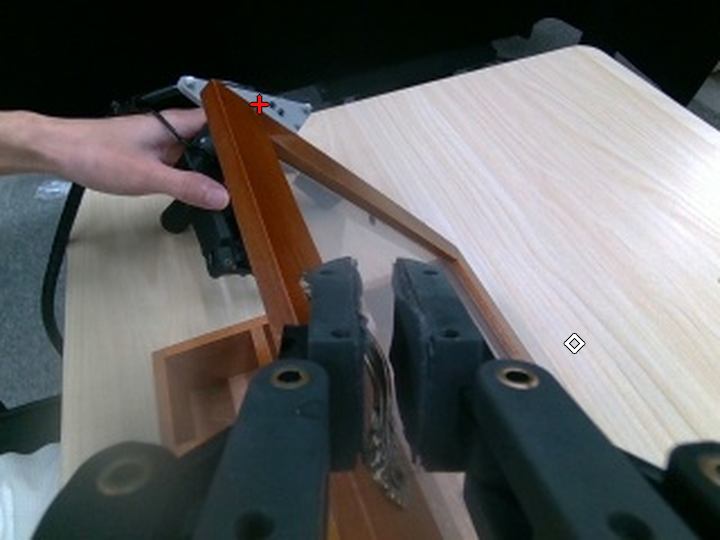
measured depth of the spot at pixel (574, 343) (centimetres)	34.0
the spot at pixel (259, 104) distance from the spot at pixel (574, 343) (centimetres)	26.2
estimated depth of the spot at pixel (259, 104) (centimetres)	30.8
